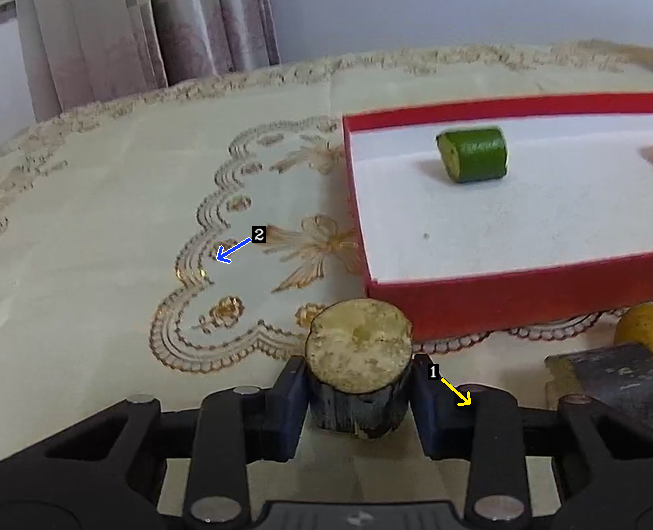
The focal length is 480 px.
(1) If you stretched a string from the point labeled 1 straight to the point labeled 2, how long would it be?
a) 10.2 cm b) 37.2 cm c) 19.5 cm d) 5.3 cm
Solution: c
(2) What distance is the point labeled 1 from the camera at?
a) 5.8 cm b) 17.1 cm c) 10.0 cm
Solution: c
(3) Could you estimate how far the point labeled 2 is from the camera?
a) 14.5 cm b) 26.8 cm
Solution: b
